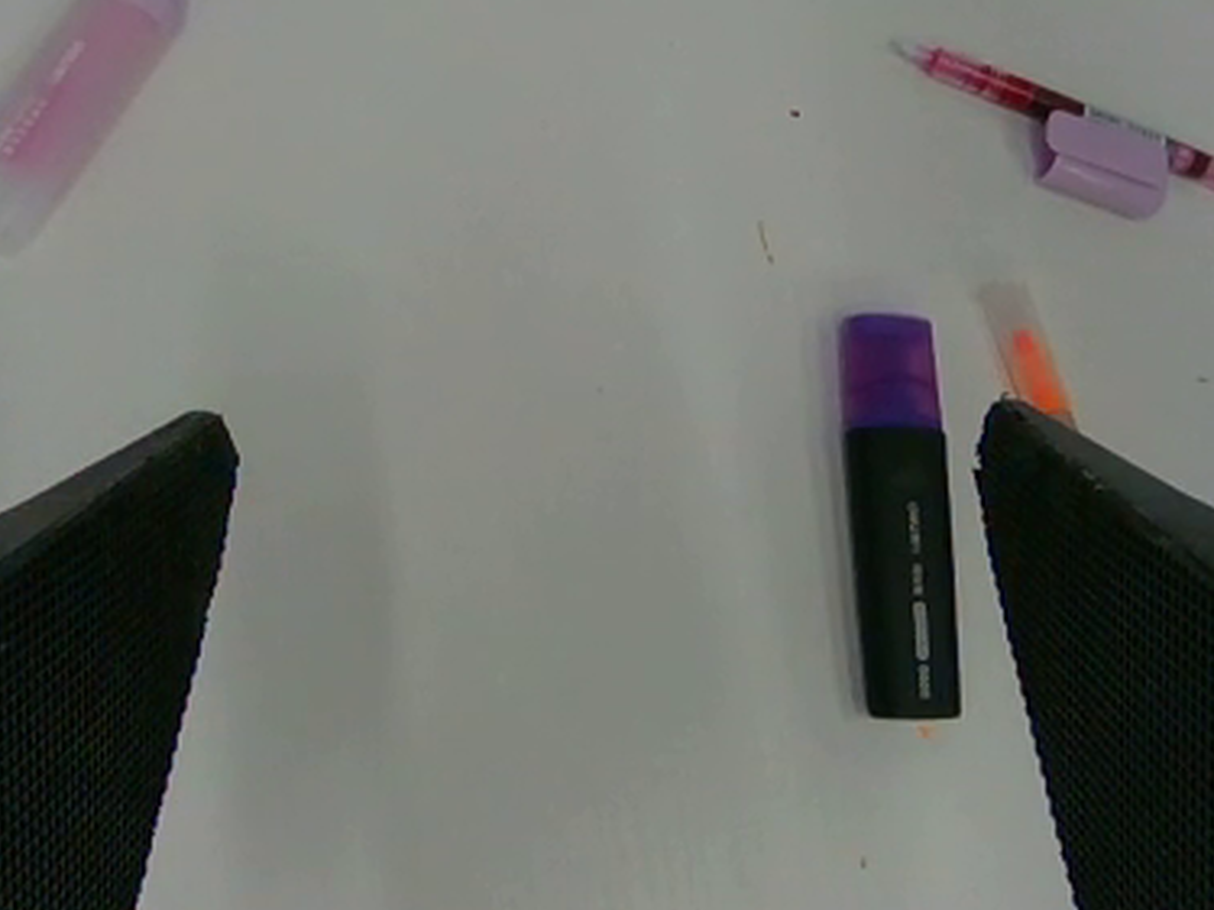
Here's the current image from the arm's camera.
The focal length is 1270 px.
Side to side, the width of the pale purple pen cap near 885,351 is about 1.0 in.
The direct distance between the orange pen near 1014,318 and the pale purple pen cap near 885,351 works out to 2.2 in.
Measured from the camera, the orange pen near 1014,318 is 14.7 in away.
